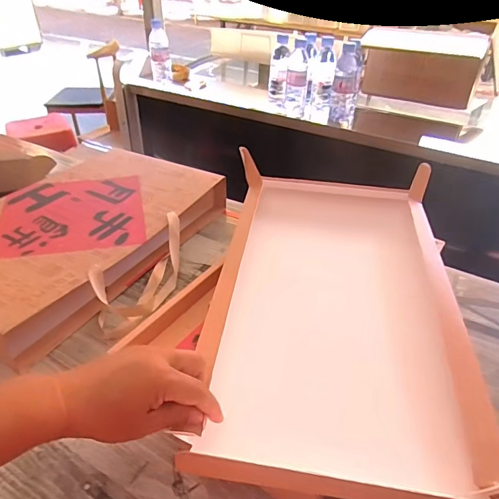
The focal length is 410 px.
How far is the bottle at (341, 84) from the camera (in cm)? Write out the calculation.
Opposite edges: (351, 42), (336, 126)
True size ≈ 22.2 cm
Apparent size = √((351 - 336)² + (126 - 42)²) = 85 px
Depth = focal length × true size / apparent size = 410 × 22.2 / 85 = 107.1 cm
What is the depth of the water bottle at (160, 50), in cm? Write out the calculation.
Opposite edges: (156, 18), (164, 82)
True size ≈ 19.6 cm
Apparent size = √((164 - 156)² + (82 - 18)²) = 64 px
Depth = focal length × true size / apparent size = 410 × 19.6 / 64 = 125.6 cm
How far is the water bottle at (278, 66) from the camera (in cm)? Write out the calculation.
Opposite edges: (282, 34), (274, 105)
True size ≈ 19.8 cm
Apparent size = √((282 - 274)² + (105 - 34)²) = 71 px
Depth = focal length × true size / apparent size = 410 × 19.8 / 71 = 114.3 cm
